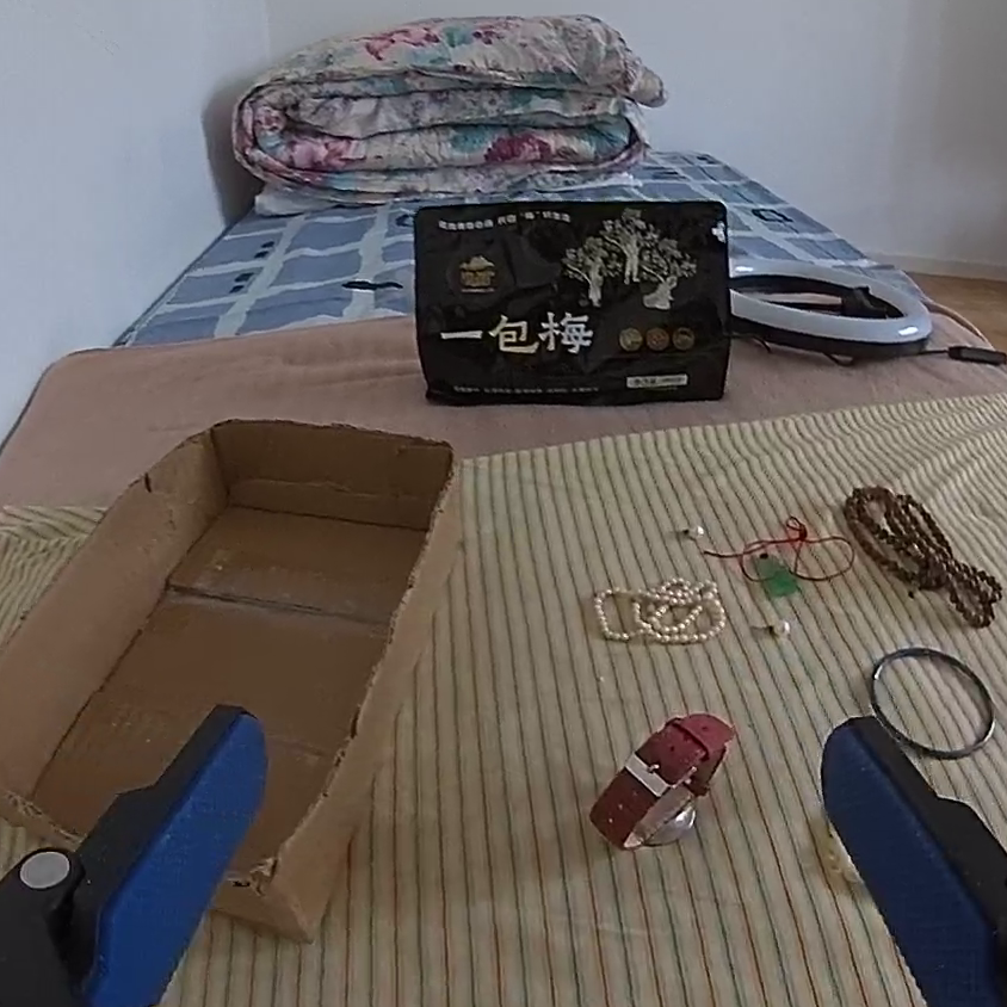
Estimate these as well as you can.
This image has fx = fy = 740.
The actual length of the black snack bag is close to 232 mm.
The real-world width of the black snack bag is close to 150 mm.
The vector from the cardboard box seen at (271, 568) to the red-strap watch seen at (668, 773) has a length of 251 mm.
